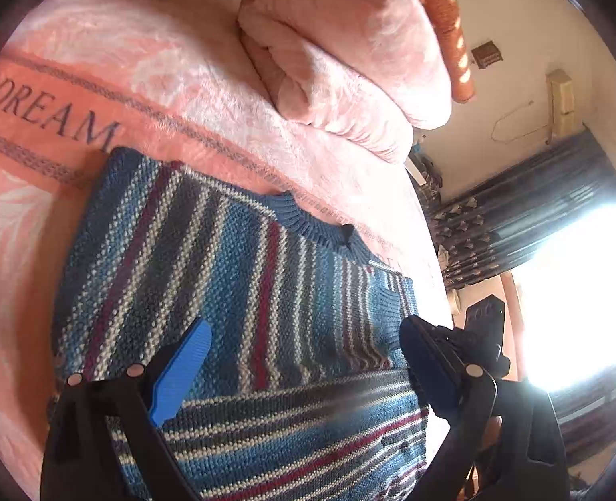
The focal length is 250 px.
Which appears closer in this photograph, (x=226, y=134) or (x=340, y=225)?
(x=226, y=134)

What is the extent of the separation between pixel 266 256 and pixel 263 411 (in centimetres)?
13.0

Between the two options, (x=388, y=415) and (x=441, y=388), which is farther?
(x=388, y=415)

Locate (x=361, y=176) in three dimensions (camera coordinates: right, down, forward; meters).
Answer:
(0.124, -0.169, 0.543)

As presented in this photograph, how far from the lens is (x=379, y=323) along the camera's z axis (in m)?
0.33

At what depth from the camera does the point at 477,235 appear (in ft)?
7.13

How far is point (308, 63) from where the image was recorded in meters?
0.32

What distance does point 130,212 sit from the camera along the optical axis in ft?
0.45

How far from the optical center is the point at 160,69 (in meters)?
0.21

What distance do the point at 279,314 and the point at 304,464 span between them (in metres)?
0.15

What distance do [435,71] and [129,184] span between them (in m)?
0.53

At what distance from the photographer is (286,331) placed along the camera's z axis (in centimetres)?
19.9

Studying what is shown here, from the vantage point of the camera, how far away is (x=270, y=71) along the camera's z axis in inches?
14.22

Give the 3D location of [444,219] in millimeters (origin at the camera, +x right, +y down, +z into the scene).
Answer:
(1546, -356, 2489)

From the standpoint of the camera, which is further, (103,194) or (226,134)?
(226,134)

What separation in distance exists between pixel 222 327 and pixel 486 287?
2.63 metres

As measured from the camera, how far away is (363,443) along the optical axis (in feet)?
0.73
